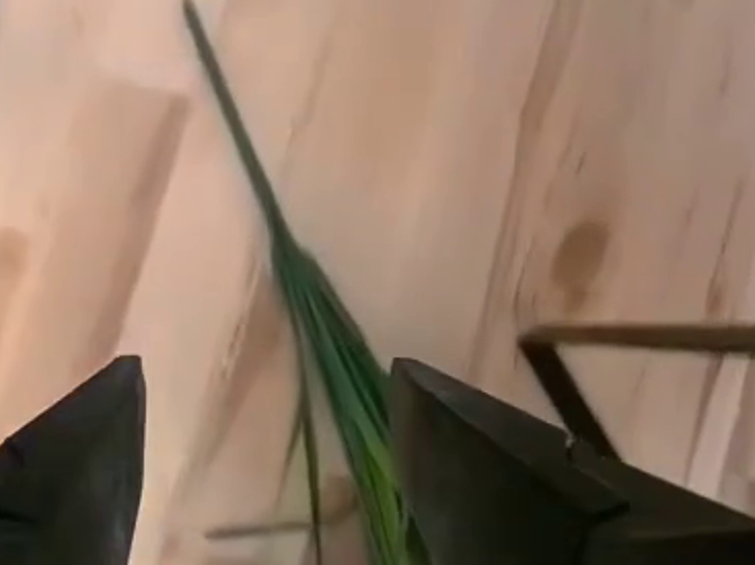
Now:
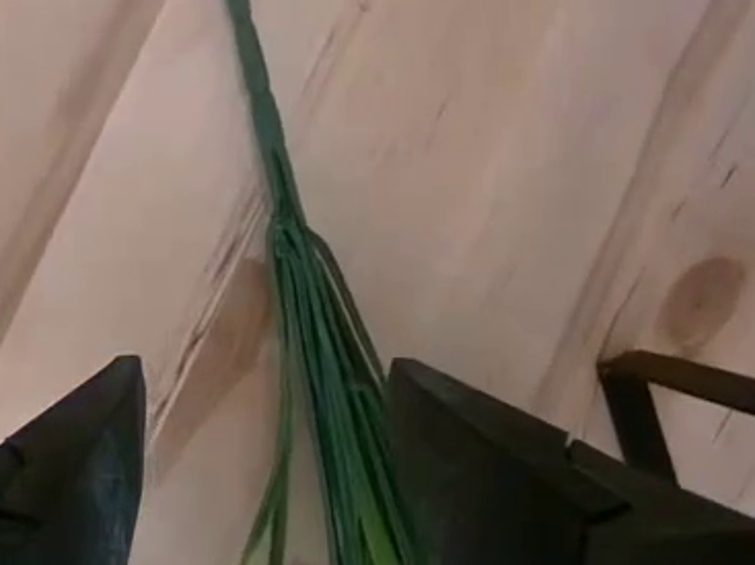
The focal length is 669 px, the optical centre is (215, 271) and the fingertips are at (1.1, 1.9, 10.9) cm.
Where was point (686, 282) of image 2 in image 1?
[565, 245]
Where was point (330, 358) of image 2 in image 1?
[325, 333]
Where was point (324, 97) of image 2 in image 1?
[295, 165]
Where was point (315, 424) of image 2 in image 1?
[324, 376]
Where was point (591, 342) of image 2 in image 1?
[505, 304]
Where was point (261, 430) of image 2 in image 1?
[289, 384]
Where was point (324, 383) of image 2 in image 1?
[325, 350]
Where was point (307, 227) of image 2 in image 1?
[298, 247]
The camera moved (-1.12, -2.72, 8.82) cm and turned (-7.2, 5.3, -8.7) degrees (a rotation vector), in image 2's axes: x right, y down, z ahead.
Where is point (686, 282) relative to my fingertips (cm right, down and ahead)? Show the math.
Match in image 1: (565, 245)
Lens distortion: small
Without the rotation = (565, 245) rotated by (7.2, -5.3, 8.7) degrees = (498, 210)
Disparity in x = 498 - 686 = -188 px
Pixels from centre = 498 - 215 = 283 px
Depth = (focal length × move right - pixels from centre × move ahead) / disparity = (669 × (-1.12) - 283 × 8.82) / (-188) = (-749.28 - 2496.06) / (-188) = -3245.34 / (-188) = 17.3 cm
Right of the camera = (x - centre x) × depth / focal length = (686 - 215) × 17.3 / 669 = 12.2 cm
Down from the camera = (y - centre y) × depth / focal length = (282 - 271) × 17.3 / 669 = 0.3 cm
From the fingertips = (right, down, depth) - fingertips = (12.2, 0.3, 17.3) - (1.1, 1.9, 10.9) = (11.1, -1.6, 6.4) cm
Between the fingers? no
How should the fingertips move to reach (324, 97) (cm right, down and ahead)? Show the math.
Match in image 1: (295, 165)
Lens distortion: small
Without the rotation = (295, 165) rotated by (7.2, -5.3, 8.7) degrees = (256, 87)
Disparity in x = 256 - 324 = -68 px
Pixels from centre = 256 - 215 = 41 px
Depth = (focal length × move right - pixels from centre × move ahead) / disparity = (669 × (-1.12) - 41 × 8.82) / (-68) = (-749.28 - 361.62) / (-68) = -1110.9 / (-68) = 16.3 cm
Right of the camera = (x - centre x) × depth / focal length = (324 - 215) × 16.3 / 669 = 2.7 cm
Down from the camera = (y - centre y) × depth / focal length = (97 - 271) × 16.3 / 669 = -4.2 cm
From the fingertips = (right, down, depth) - fingertips = (2.7, -4.2, 16.3) - (1.1, 1.9, 10.9) = (1.6, -6.1, 5.4) cm
Between the fingers? no
